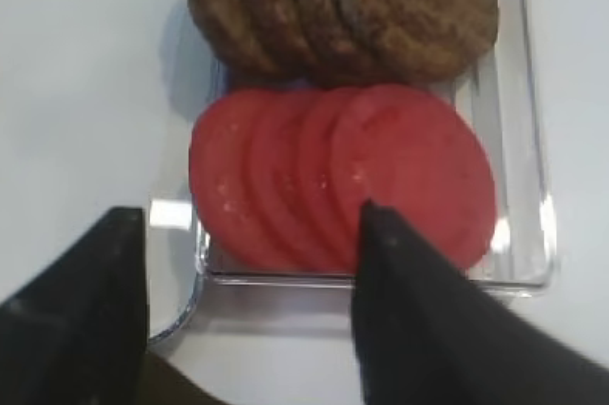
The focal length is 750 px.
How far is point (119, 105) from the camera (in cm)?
37.3
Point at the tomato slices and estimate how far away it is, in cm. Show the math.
Location: (340, 175)
Edges: (191, 186), (492, 175)
Size in pixels = √((492 − 191)² + (186 − 175)²) = 301 px
Actual size ≈ 12.8 cm
Distance = focal length × actual size ÷ size in pixels = 750 × 12.8 ÷ 301 = 31.9 cm
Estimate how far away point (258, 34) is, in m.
0.319
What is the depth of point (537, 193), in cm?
33.0
